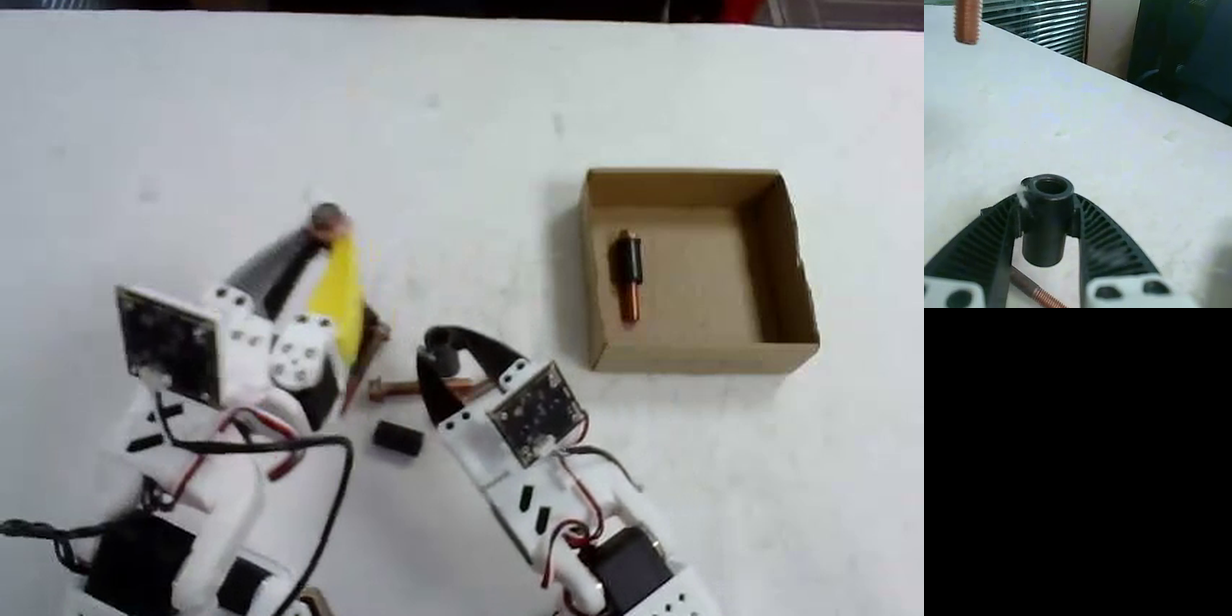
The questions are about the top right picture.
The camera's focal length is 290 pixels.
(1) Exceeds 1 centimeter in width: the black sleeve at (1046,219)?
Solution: yes
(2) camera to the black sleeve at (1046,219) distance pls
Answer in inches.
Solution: Maybe 4.6 inches.
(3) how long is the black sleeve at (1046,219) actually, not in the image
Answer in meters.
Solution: around 0.042 meters
